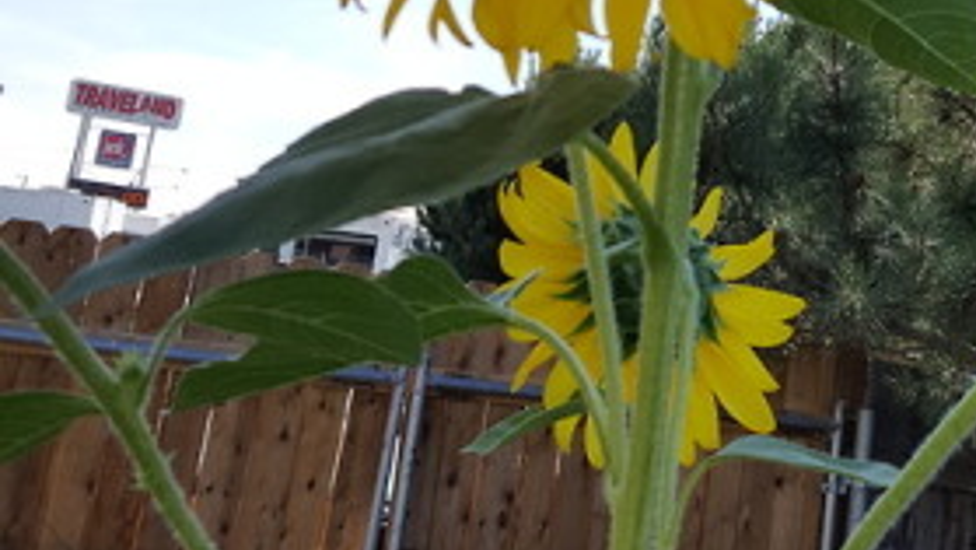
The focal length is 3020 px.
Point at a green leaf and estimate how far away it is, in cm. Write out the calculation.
Pixel: (372, 169)
Edge pixels: (57, 296), (624, 78)
Span in pixels = √((624 - 57)² + (296 - 78)²) = 607 px
True span ≈ 12.2 cm
Distance = focal length × true span / span in pixels = 3020 × 12.2 / 607 = 60.7 cm
